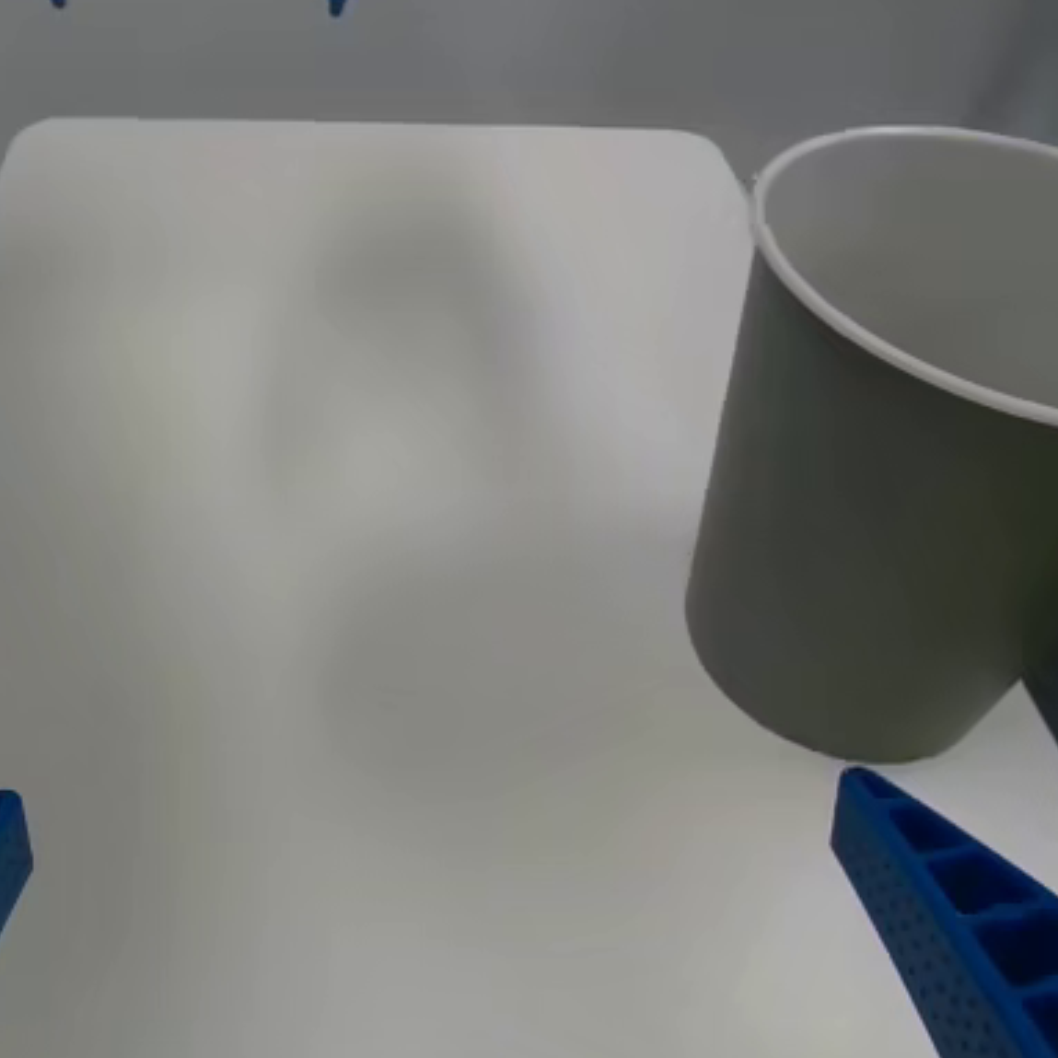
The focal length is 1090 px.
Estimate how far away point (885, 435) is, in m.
0.37
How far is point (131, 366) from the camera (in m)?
0.68
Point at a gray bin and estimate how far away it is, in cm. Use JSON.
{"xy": [915, 448], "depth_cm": 36.8}
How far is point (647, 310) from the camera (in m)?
0.77
